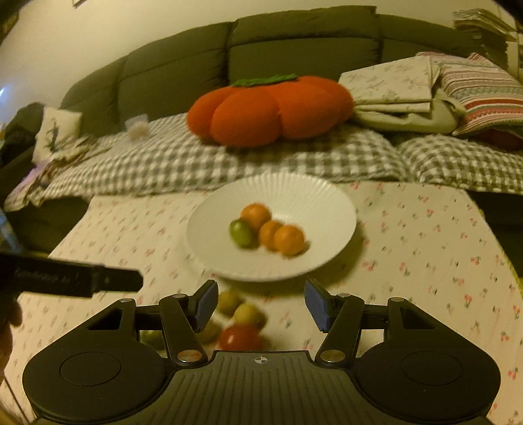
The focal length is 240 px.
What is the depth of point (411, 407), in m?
0.03
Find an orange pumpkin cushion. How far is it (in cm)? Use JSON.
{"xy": [302, 107], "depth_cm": 37.8}
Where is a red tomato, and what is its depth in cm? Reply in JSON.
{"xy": [238, 337], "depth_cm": 18.8}
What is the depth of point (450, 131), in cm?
41.4
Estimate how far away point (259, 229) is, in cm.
30.6
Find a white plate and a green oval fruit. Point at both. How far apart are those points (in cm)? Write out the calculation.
White plate: at (309, 202), depth ≈ 34.0 cm
Green oval fruit: at (242, 235), depth ≈ 29.4 cm
Offset in the image plane ≈ 10.1 cm
Depth offset = 34.0 − 29.4 = 4.6 cm
Distance = √(offset in the image plane² + depth offset²) = √(10.1² + 4.6²) = 11.1 cm
